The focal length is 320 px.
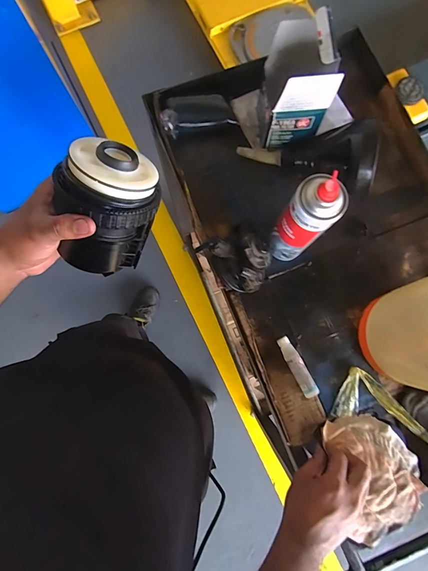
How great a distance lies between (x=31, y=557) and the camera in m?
0.194

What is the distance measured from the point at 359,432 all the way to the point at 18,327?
1289mm

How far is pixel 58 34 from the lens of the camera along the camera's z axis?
66.82 inches

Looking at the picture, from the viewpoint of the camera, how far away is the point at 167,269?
1.390 m

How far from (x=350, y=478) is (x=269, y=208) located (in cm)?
44.3

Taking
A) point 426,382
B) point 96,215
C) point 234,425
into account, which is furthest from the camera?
point 234,425

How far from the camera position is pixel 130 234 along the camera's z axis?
329 mm

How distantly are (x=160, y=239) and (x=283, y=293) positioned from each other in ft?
2.821

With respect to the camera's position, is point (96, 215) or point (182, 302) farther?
point (182, 302)

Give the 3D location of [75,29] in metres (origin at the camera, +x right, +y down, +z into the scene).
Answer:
(-0.753, -1.388, 1.750)

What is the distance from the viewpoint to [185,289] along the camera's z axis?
1.400m

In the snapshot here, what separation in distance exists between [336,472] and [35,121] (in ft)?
3.700

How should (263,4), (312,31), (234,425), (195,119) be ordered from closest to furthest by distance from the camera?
(312,31), (195,119), (234,425), (263,4)

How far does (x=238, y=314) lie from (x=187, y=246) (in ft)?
2.956

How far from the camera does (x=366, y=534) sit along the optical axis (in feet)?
1.439

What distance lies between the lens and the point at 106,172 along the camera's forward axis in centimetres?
28.8

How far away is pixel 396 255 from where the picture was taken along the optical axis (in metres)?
0.605

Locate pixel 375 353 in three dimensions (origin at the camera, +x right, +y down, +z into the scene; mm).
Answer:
(271, 115, 542)

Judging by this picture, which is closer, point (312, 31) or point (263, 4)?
point (312, 31)

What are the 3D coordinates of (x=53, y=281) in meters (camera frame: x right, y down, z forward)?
(-0.643, -0.015, 1.293)

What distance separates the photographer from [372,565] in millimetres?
505

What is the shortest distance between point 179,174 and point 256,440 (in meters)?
1.062

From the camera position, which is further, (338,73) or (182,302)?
(182,302)
